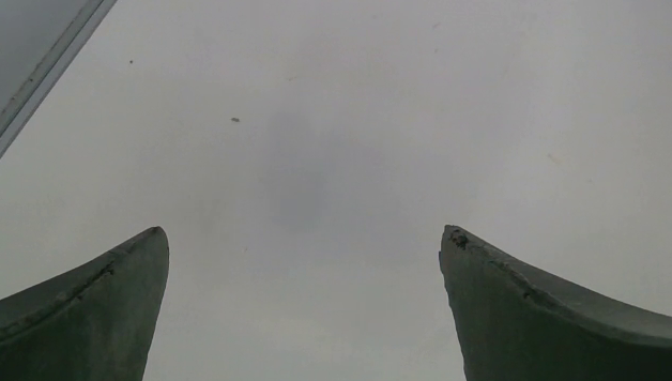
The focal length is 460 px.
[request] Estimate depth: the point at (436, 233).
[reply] Approximately 11.3 in.
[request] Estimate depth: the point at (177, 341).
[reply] Approximately 10.0 in.
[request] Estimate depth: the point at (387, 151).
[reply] Approximately 12.1 in.
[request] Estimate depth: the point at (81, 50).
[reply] Approximately 12.9 in.
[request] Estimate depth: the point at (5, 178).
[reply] Approximately 11.3 in.
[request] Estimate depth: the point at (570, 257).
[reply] Approximately 11.2 in.
